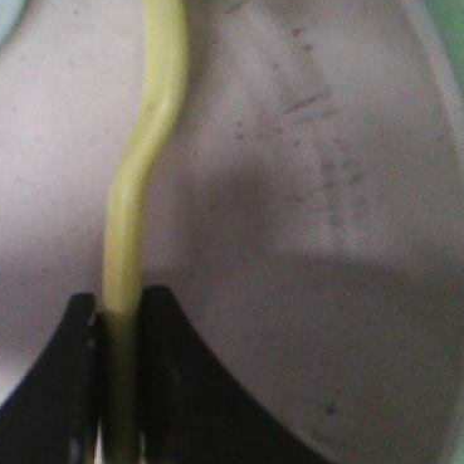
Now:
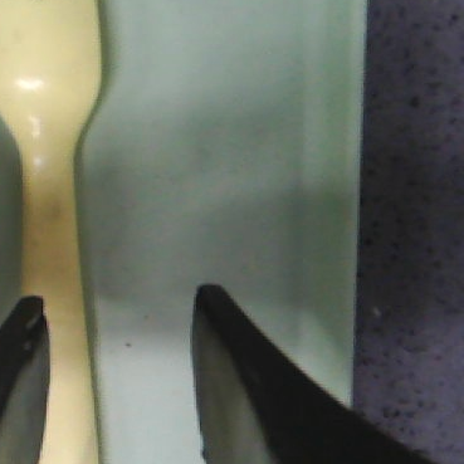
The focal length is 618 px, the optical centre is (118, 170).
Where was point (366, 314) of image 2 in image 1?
out of view
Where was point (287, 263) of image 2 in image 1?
out of view
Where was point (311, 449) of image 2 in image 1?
on the gripper
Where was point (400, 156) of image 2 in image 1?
out of view
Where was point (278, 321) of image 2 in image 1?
out of view
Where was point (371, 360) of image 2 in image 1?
out of view
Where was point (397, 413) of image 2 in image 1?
out of view
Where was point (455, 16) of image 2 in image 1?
out of view
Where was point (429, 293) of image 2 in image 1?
out of view
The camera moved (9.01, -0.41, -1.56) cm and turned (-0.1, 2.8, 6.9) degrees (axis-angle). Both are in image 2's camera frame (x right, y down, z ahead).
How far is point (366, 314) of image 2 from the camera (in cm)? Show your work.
In image 1: out of view, so can't triangulate
Depth ~ 15.5 cm
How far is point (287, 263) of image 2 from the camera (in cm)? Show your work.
In image 1: out of view, so can't triangulate
Depth ~ 15.0 cm
